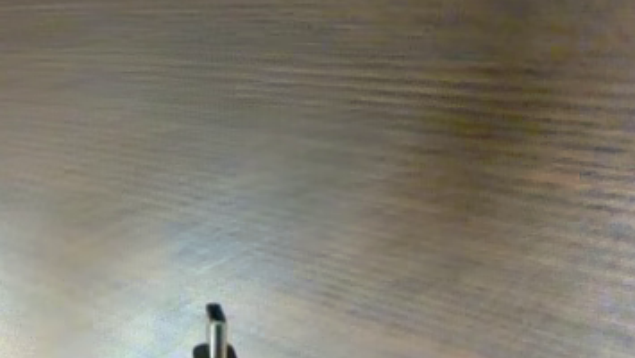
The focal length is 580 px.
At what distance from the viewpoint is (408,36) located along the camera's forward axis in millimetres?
84

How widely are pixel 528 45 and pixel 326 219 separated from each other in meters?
0.042

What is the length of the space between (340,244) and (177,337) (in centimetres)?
5.4

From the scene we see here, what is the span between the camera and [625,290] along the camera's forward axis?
87 millimetres

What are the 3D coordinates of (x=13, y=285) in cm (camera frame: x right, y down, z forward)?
(-8.7, 3.0, 15.4)

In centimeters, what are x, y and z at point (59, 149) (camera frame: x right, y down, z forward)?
(-5.7, -0.7, 12.3)

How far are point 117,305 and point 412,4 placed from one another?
0.100 metres

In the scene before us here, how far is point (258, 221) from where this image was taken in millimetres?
108

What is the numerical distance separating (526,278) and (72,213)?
3.81 inches

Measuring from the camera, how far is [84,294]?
0.142 m

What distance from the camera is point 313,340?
0.115m

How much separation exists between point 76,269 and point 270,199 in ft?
0.213

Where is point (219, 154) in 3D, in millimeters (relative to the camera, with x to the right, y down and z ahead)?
(-18, -4, 105)

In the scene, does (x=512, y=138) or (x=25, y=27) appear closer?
(x=512, y=138)

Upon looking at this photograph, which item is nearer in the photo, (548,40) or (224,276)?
(548,40)

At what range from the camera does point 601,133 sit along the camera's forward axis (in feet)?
0.261

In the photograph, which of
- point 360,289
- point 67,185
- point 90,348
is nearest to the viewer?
point 360,289

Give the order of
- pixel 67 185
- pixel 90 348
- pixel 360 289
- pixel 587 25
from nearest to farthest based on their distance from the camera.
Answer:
1. pixel 587 25
2. pixel 360 289
3. pixel 67 185
4. pixel 90 348

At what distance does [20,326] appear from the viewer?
16.2 cm

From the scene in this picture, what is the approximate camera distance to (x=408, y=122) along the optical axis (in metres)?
0.089

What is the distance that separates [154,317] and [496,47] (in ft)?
0.313

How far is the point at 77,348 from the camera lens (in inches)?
6.05
